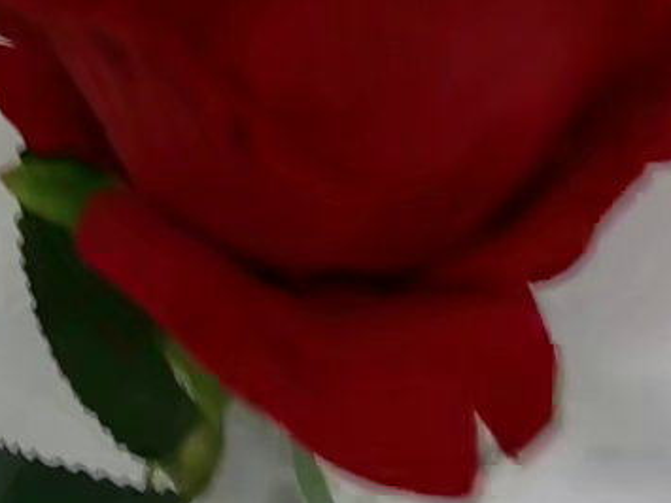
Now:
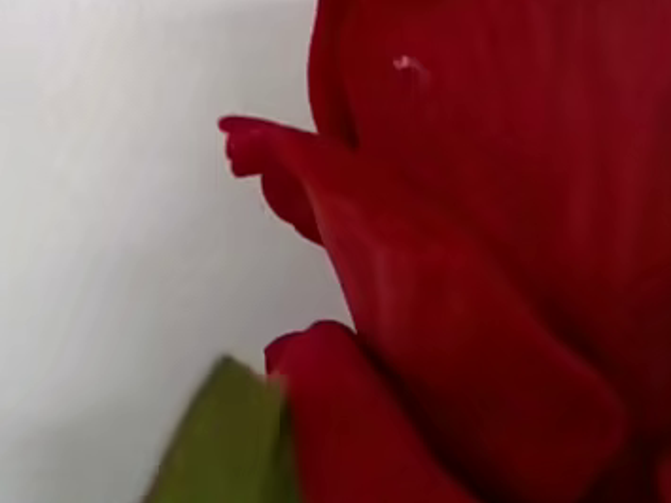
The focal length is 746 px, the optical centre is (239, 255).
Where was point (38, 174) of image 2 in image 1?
out of view
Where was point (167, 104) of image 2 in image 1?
out of view
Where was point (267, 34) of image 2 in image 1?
out of view
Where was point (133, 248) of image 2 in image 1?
out of view
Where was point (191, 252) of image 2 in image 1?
out of view
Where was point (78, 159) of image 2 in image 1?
out of view
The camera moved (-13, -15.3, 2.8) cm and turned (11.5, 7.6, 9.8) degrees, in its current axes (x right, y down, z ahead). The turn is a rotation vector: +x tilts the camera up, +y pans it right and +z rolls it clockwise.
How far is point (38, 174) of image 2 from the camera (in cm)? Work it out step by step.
Same point in image 1: out of view, so can't triangulate
Depth by eye ~ 11.2 cm
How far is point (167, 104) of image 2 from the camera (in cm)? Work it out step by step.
Same point in image 1: out of view, so can't triangulate
Depth by eye ~ 10.6 cm
